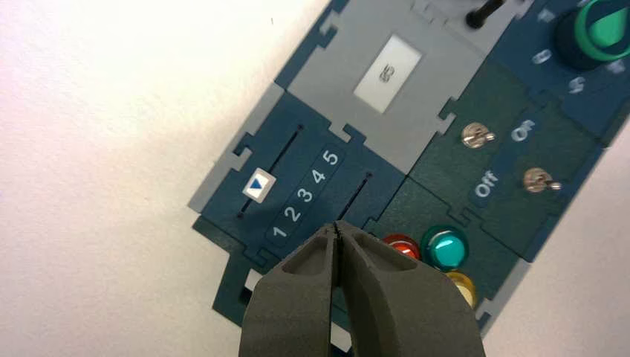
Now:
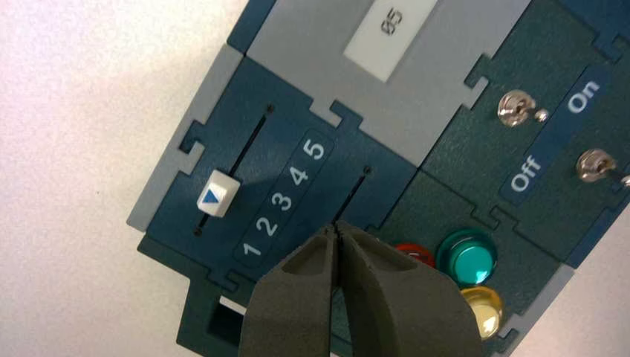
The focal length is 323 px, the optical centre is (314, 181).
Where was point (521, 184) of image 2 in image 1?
[484, 192]
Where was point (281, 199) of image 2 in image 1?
[305, 193]
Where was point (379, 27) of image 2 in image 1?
[378, 76]
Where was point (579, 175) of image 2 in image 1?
[526, 187]
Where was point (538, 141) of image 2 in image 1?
[494, 160]
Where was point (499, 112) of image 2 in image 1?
[464, 138]
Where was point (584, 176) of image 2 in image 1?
[530, 188]
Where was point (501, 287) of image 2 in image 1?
[472, 274]
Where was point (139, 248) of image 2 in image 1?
[193, 226]
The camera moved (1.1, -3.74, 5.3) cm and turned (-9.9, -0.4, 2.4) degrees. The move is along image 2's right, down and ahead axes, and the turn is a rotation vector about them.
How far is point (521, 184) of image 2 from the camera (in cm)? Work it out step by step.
In image 1: (484, 192)
Lens distortion: small
Without the rotation = (484, 192) rotated by (9.9, 0.4, -2.4) degrees = (488, 129)
Disparity in y = 129 - 184 = -55 px
Pixels from centre = 129 - 181 = -52 px
Depth = (focal length × move down - pixels from centre × move ahead) / disparity = (323 × (-3.74) - (-52) × 5.3) / (-55) = (-1208.02 - (-275.6)) / (-55) = -932.42 / (-55) = 17.0 cm
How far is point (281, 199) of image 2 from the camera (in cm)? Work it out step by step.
In image 1: (305, 193)
Lens distortion: small
Without the rotation = (305, 193) rotated by (9.9, 0.4, -2.4) degrees = (307, 137)
Disparity in y = 137 - 199 = -62 px
Pixels from centre = 137 - 181 = -44 px
Depth = (focal length × move down - pixels from centre × move ahead) / disparity = (323 × (-3.74) - (-44) × 5.3) / (-62) = (-1208.02 - (-233.2)) / (-62) = -974.82 / (-62) = 15.7 cm
